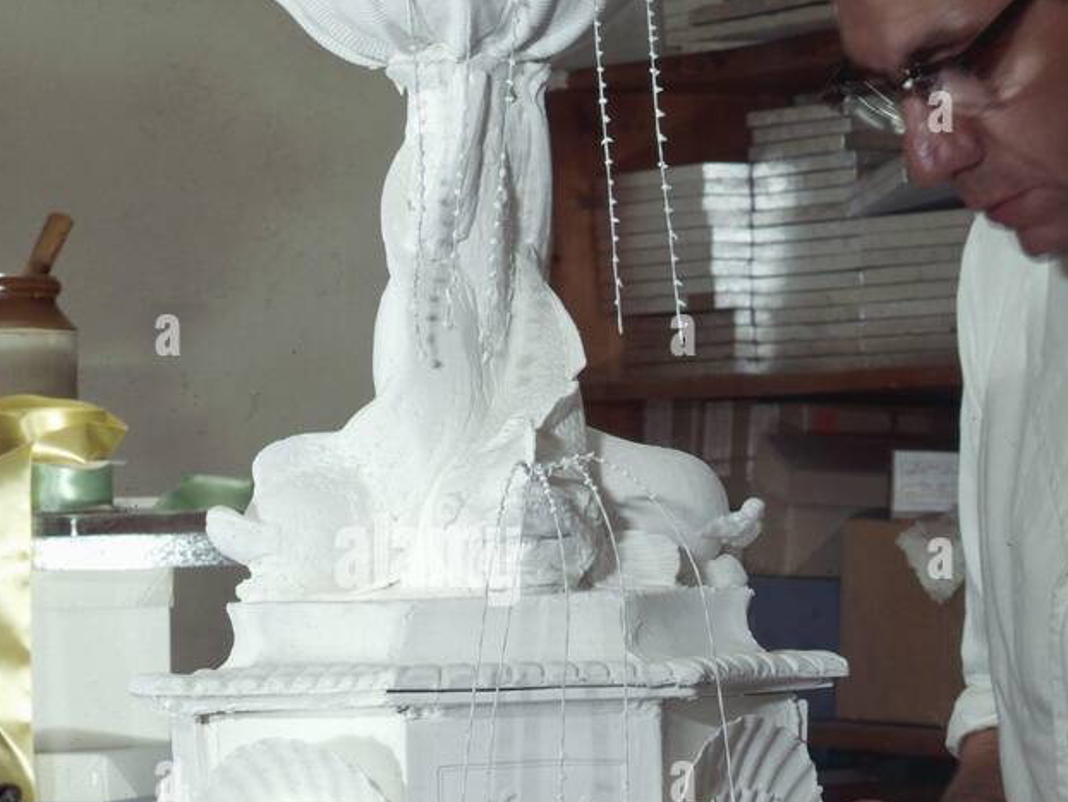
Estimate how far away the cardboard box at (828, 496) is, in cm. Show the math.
Opposite edges: (785, 416), (785, 576)
Physical span ≈ 21.6 cm
Span in pixels = 576 - 416 = 160 px
Focal length ≈ 3040 px
Depth = focal length × physical span / span in pixels = 3040 × 21.6 / 160 = 410.4 cm
